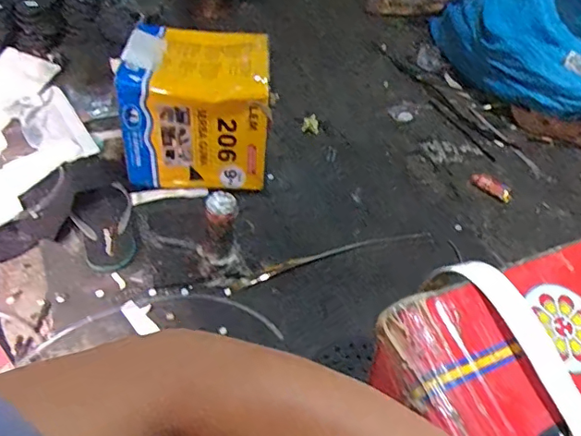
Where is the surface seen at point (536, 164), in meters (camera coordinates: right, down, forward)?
(0.570, -0.123, 1.191)

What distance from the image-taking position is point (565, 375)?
1.153ft

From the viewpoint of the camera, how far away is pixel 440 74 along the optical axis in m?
1.44

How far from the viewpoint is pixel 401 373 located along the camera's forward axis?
347 millimetres

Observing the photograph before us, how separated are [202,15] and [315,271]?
1108 millimetres

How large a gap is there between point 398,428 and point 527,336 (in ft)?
0.48

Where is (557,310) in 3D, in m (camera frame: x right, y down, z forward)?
(0.197, 0.068, 0.377)

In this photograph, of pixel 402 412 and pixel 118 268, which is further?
pixel 118 268

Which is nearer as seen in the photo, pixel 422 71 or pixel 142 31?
pixel 142 31

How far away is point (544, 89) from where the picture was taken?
1181 mm

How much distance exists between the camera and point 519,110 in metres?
1.25

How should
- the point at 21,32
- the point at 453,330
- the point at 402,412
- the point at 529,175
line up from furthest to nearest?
the point at 21,32, the point at 529,175, the point at 453,330, the point at 402,412

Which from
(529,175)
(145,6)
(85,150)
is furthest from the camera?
(145,6)

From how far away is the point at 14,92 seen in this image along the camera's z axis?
1.16 m

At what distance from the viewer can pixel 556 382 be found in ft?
1.14

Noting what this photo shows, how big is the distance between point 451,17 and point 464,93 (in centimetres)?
26.6

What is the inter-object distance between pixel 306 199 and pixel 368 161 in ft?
0.53

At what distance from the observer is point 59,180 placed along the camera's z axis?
981 millimetres

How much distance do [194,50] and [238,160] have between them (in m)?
0.22

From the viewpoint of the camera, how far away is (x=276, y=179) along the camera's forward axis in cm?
107.0

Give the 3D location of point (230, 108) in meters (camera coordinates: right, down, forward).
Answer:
(-0.100, -0.184, 0.892)

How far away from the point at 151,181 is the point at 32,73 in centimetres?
44.9

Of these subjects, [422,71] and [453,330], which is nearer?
[453,330]
